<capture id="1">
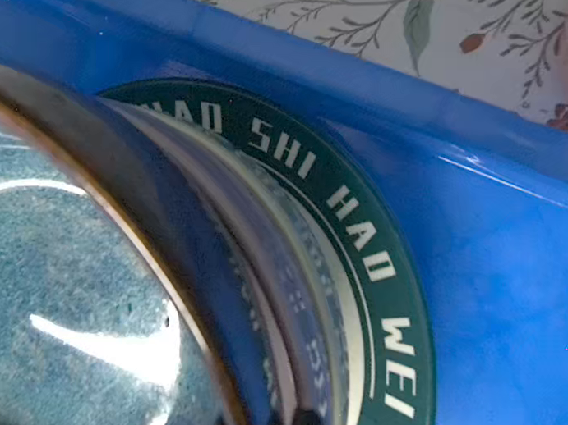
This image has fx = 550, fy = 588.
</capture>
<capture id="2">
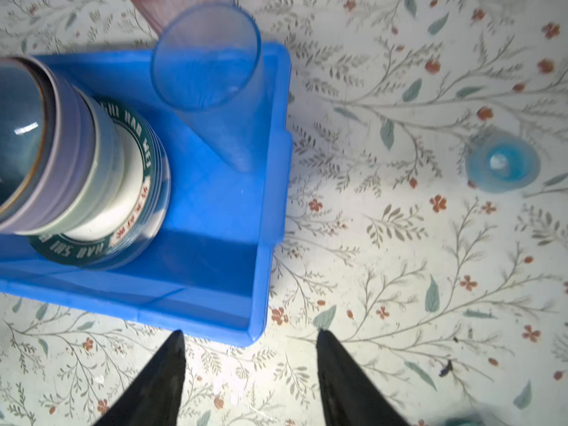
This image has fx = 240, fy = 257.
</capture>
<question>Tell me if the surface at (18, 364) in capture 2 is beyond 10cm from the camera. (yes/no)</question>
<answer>yes</answer>
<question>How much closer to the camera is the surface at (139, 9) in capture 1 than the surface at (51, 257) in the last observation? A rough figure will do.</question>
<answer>9cm</answer>
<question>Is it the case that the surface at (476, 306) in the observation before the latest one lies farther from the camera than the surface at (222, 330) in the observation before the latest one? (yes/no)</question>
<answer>yes</answer>
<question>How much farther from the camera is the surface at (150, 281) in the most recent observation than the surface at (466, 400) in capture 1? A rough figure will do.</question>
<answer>4cm</answer>
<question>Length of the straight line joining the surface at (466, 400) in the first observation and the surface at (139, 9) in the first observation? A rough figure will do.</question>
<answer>about 19cm</answer>
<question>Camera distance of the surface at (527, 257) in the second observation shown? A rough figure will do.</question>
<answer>about 27cm</answer>
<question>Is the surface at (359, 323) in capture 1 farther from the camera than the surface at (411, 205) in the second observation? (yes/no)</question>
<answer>no</answer>
